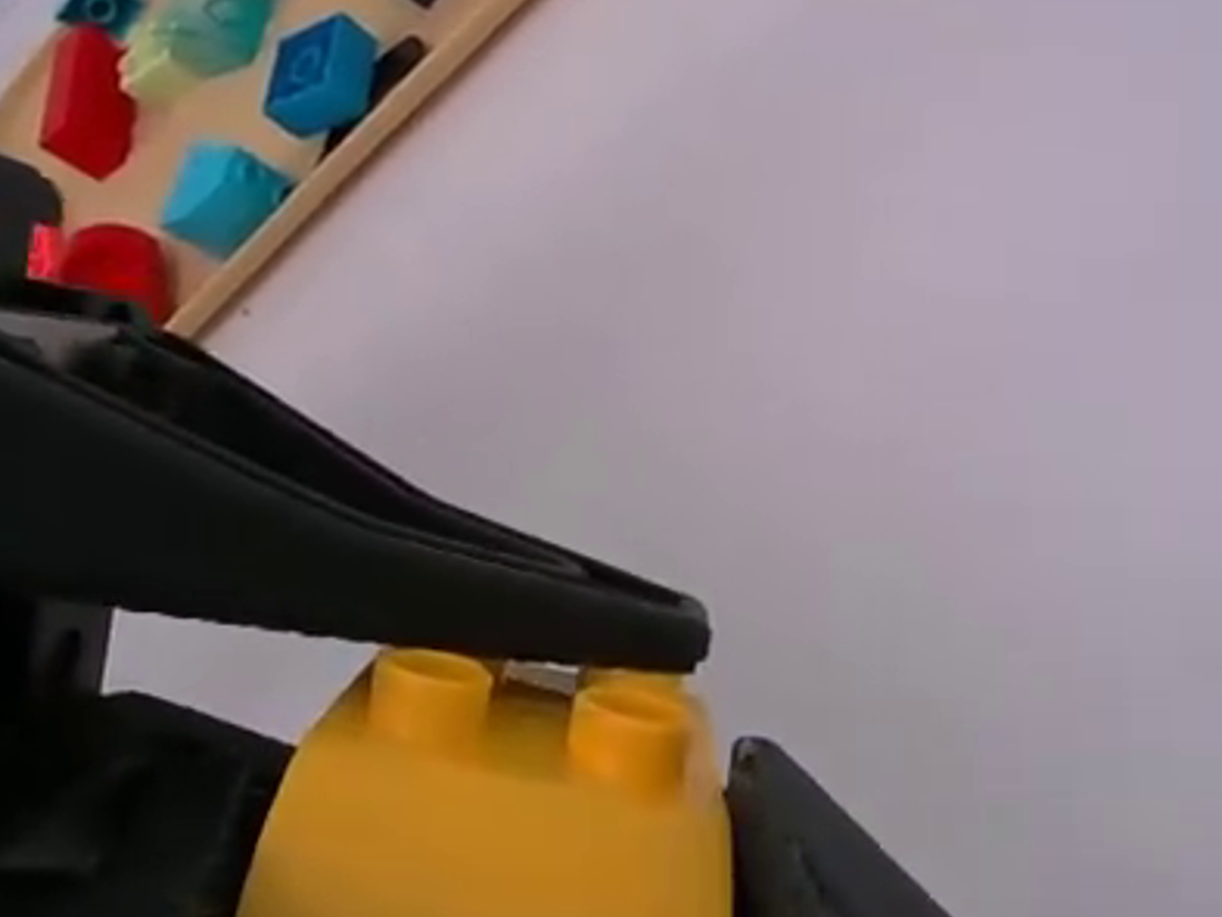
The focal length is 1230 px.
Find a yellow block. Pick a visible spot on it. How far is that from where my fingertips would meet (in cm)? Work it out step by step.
Where the fingertips would meet: pixel (494, 812), depth: about 9.5 cm
Yellow block: pixel (486, 903), depth: about 8.0 cm
Forward = object depth - fingertip depth = 8.0 - 9.5 = -1.5 cm
Right of the fingertips: about -0.1 cm
Down from the fingertips: about 0.1 cm
Distance = sqrt(forward^2 + right^2 + down^2) = sqrt((-1.5)^2 + (-0.1)^2 + 0.1^2) = 1.5 cm
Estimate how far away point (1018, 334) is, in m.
0.248
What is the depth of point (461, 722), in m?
0.094
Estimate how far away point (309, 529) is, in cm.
10.0
